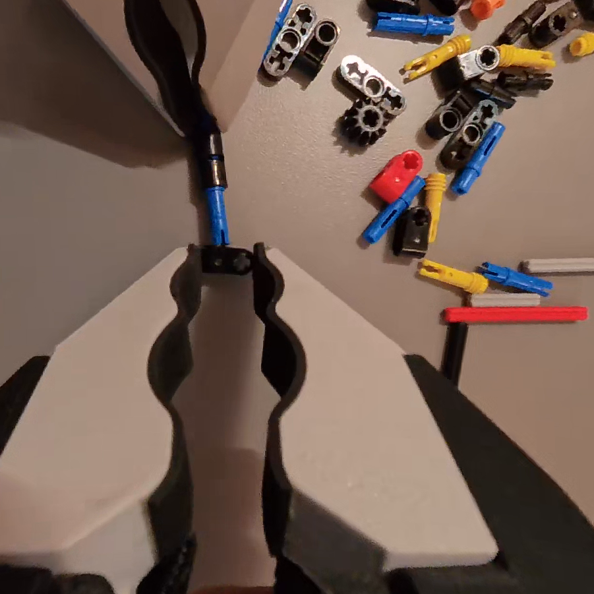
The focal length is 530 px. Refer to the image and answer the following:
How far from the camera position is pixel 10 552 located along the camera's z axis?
5.9 centimetres

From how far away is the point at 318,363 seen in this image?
9.4cm

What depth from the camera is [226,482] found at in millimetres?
157

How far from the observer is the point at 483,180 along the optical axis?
17.7 cm

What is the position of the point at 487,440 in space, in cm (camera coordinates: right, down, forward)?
(2.7, 2.1, 8.2)

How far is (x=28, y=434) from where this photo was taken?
7.3 cm

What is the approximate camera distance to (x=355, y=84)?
0.160 m

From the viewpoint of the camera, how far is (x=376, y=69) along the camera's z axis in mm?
167

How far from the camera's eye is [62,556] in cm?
5.9

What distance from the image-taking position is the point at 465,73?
16.5cm
